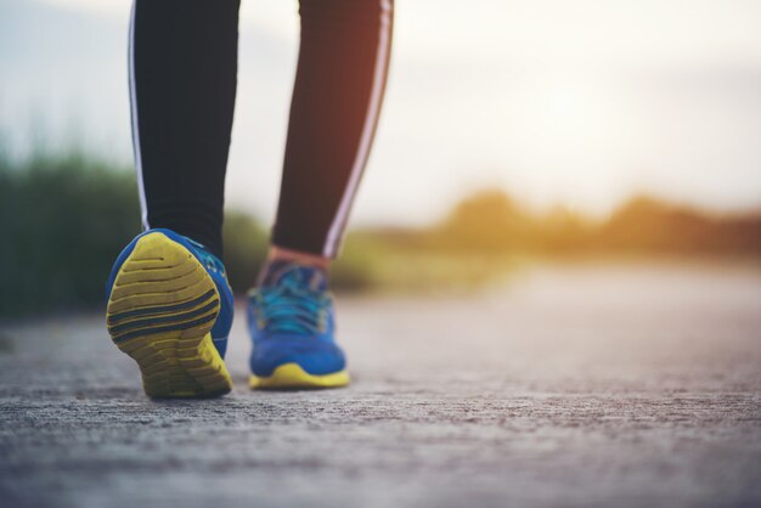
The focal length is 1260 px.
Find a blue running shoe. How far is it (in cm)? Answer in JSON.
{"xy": [172, 315], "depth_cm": 115.6}
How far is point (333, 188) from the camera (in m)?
1.43
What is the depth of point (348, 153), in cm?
143.8
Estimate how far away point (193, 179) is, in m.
1.25
